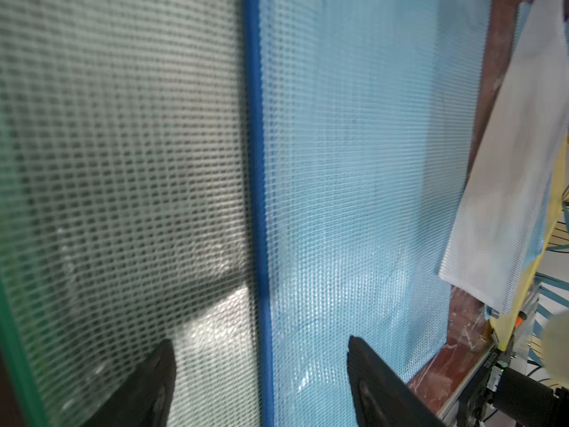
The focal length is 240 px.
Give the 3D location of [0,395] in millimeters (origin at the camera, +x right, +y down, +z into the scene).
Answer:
(-89, 53, 66)

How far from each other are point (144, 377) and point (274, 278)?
68mm

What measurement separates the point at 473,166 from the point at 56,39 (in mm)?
316

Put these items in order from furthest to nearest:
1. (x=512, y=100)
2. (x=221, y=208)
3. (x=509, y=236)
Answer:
(x=509, y=236) → (x=512, y=100) → (x=221, y=208)

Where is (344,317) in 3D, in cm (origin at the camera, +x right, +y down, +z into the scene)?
(3.9, 6.5, 16.5)

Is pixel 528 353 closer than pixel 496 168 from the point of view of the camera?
No

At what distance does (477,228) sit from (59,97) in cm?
36.4

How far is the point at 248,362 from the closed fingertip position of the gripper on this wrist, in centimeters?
3.7

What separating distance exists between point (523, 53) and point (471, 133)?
0.135 metres

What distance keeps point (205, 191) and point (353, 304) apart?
0.127 m

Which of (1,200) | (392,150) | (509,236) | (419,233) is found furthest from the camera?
(509,236)

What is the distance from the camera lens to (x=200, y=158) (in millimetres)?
92

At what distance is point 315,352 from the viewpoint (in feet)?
0.505

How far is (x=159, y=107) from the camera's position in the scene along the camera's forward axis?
0.080 m

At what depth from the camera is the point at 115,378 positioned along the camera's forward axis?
0.280ft

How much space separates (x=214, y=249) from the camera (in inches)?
4.03

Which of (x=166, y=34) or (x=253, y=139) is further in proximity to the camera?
(x=253, y=139)

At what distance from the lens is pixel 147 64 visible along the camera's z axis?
76 millimetres

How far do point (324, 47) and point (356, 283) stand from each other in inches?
5.14

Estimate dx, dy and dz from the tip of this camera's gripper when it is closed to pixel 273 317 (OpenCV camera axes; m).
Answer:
(0.003, 0.002, 0.034)

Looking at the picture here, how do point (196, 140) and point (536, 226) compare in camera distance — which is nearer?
point (196, 140)

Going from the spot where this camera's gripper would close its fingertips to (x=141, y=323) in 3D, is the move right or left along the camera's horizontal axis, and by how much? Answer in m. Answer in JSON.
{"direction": "left", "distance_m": 0.047}

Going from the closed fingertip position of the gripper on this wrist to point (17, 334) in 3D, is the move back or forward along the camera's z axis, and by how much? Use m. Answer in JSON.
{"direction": "back", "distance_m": 0.029}

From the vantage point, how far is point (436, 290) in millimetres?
251

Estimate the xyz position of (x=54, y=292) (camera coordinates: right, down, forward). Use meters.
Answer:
(-0.075, 0.024, 0.070)

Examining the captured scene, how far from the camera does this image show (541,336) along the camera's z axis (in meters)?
0.634

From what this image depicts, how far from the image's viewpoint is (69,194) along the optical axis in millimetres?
69
